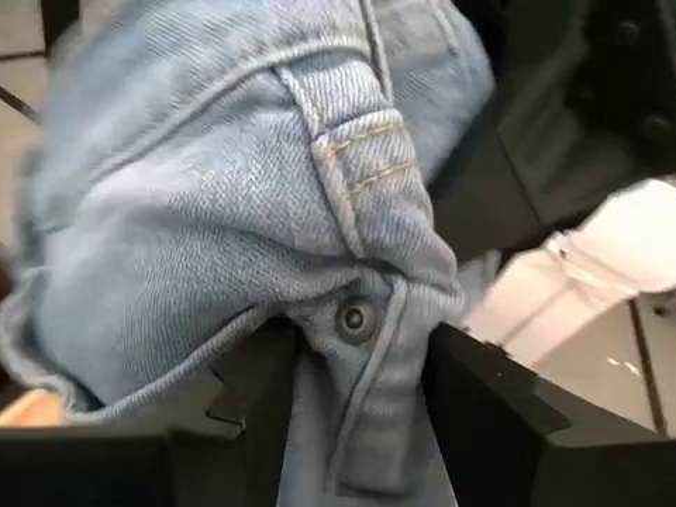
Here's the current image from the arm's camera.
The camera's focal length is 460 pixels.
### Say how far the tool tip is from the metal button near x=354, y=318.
About 0.7 in

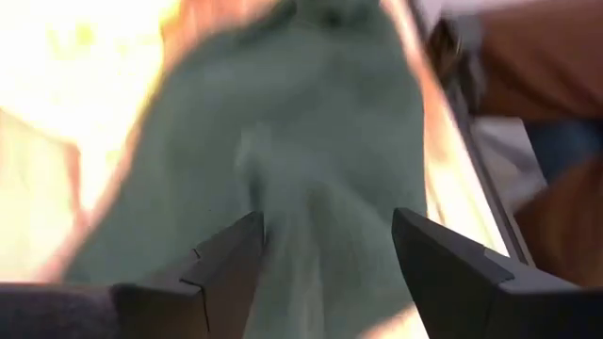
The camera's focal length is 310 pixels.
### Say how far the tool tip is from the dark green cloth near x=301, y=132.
About 7.6 in

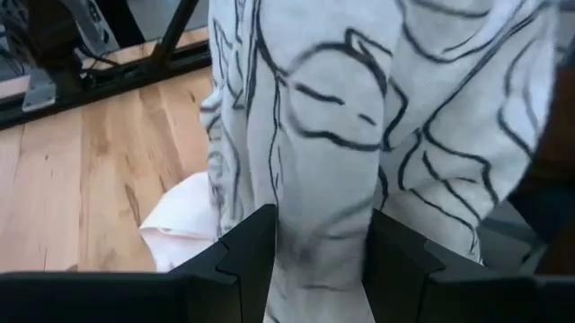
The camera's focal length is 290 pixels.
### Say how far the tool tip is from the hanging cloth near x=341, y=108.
About 1.9 in

